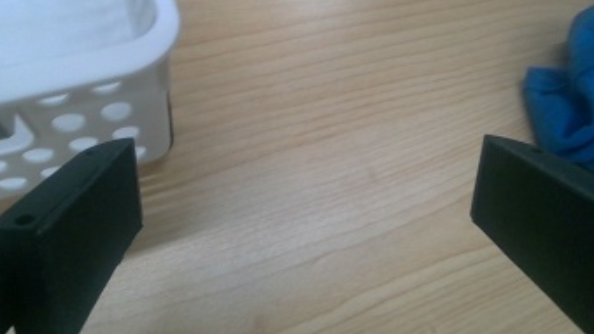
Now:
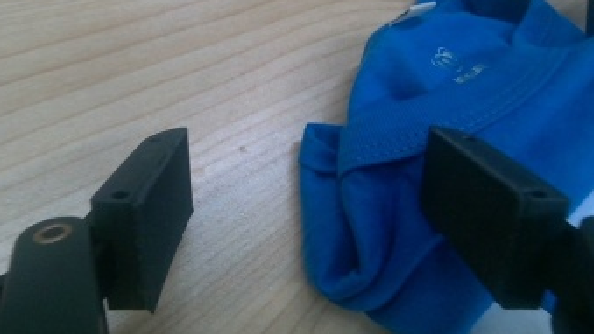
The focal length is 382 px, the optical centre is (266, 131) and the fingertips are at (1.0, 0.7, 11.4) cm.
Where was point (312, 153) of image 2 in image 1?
[537, 81]
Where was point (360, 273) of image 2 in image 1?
[593, 125]
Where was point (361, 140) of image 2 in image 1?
[592, 53]
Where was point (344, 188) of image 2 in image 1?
[580, 81]
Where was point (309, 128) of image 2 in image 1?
[531, 70]
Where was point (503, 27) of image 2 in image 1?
out of view
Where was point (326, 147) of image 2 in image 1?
[549, 79]
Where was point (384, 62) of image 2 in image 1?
out of view
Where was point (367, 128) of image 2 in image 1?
out of view
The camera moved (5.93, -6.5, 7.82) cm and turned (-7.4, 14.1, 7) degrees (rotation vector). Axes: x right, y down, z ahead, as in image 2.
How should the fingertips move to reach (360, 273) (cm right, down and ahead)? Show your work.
Same point in image 1: (593, 125)
Lens distortion: small
Without the rotation = (593, 125) rotated by (7.4, -14.1, -7) degrees = (454, 51)
Parallax in y = 51 - 273 = -222 px
Pixels from centre = 51 - 131 = -80 px
Depth = (focal length · move down - pixels from centre · move ahead) / parallax = (382 · (-6.5) - (-80) · 7.82) / (-222) = (-2483 - (-625.6)) / (-222) = -1857.4 / (-222) = 8.4 cm
Right of the camera = (x - centre x) · depth / focal length = (360 - 266) · 8.4 / 382 = 2.1 cm
Down from the camera = (y - centre y) · depth / focal length = (273 - 131) · 8.4 / 382 = 3.1 cm
From the fingertips = (right, down, depth) - fingertips = (2.1, 3.1, 8.4) - (1.0, 0.7, 11.4) = (1.1, 2.4, -3.0) cm
Between the fingers? maybe
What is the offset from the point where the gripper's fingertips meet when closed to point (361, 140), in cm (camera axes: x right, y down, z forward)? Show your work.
Same point in image 1: (592, 53)
Lens distortion: small
Without the rotation = (592, 53) rotated by (7.4, -14.1, -7) degrees = (451, -14)
Parallax in y = -14 - 140 = -154 px
Pixels from centre = -14 - 131 = -145 px
Depth = (focal length · move down - pixels from centre · move ahead) / parallax = (382 · (-6.5) - (-145) · 7.82) / (-154) = (-2483 - (-1133.9)) / (-154) = -1349.1 / (-154) = 8.8 cm
Right of the camera = (x - centre x) · depth / focal length = (361 - 266) · 8.8 / 382 = 2.2 cm
Down from the camera = (y - centre y) · depth / focal length = (140 - 131) · 8.8 / 382 = 0.2 cm
From the fingertips = (right, down, depth) - fingertips = (2.2, 0.2, 8.8) - (1.0, 0.7, 11.4) = (1.2, -0.5, -2.6) cm
Between the fingers? maybe
